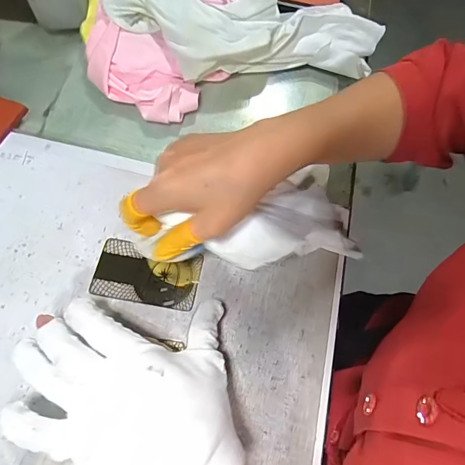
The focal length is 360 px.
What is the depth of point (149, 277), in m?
0.304
